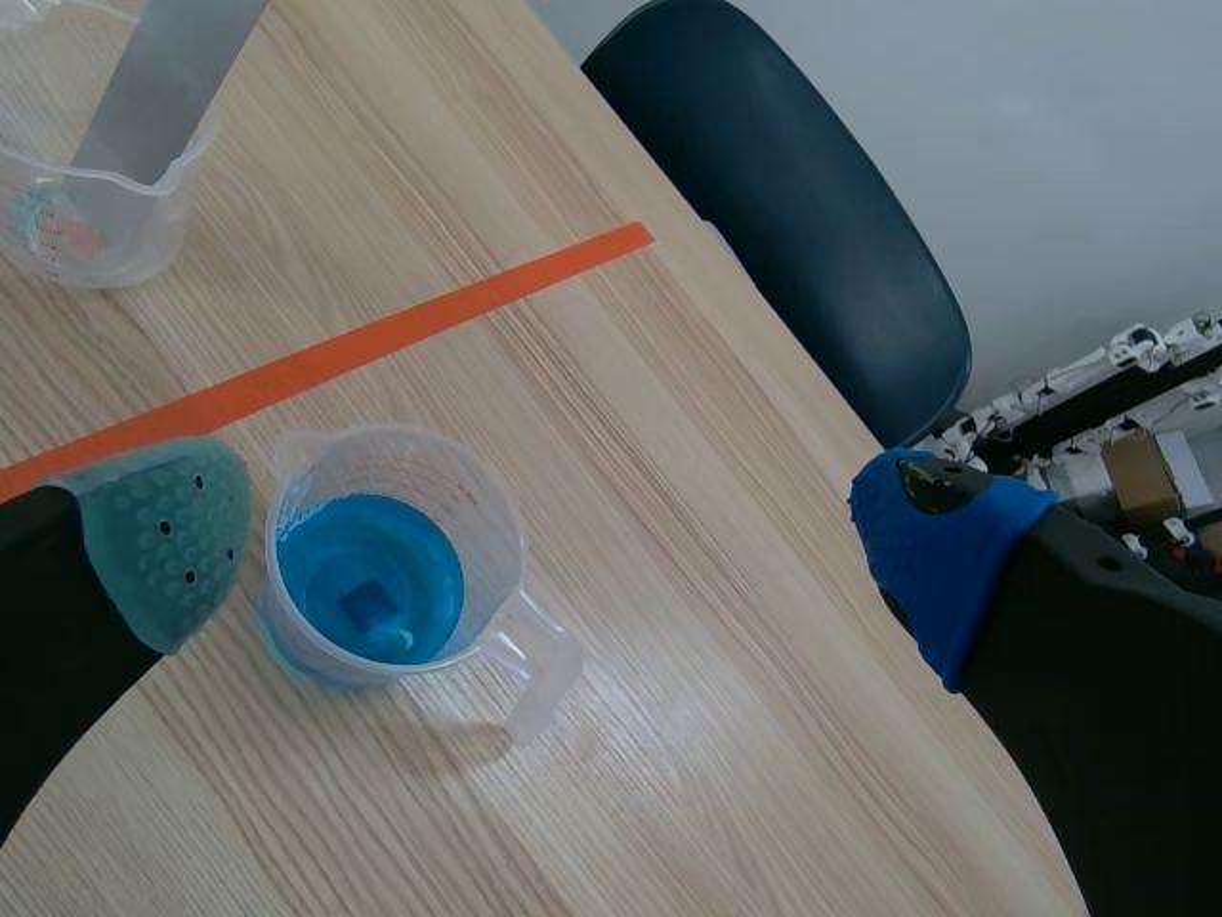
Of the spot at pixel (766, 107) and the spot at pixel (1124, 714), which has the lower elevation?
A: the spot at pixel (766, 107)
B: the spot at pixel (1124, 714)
A
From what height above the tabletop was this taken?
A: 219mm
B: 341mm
B
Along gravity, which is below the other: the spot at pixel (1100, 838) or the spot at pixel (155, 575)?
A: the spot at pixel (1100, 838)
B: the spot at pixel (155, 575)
B
